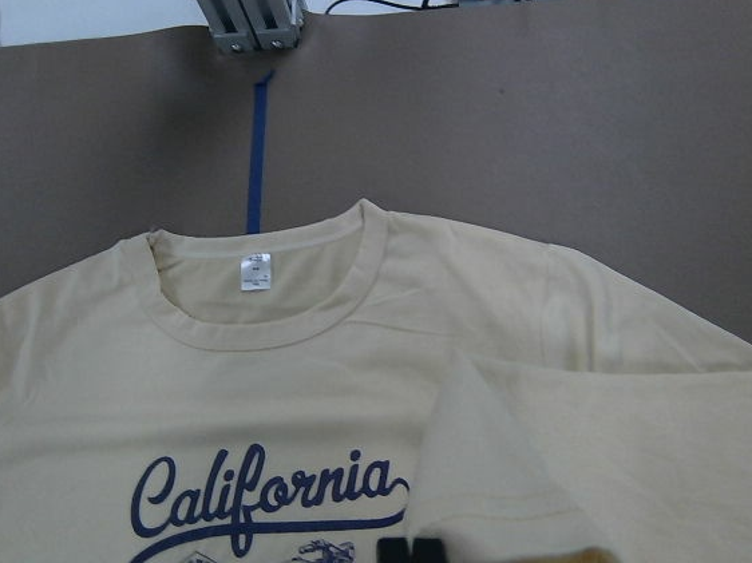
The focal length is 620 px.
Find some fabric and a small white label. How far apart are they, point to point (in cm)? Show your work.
Fabric: pixel (256, 425), depth ≈ 40.0 cm
Small white label: pixel (256, 268), depth ≈ 43.6 cm
Gap across the image ≈ 10.1 cm
Depth gap = 43.6 − 40.0 = 3.6 cm
Distance = √(gap across the image² + depth gap²) = √(10.1² + 3.6²) = 10.7 cm
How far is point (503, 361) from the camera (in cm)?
39.2
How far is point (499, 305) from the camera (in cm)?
40.6
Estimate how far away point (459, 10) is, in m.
0.488
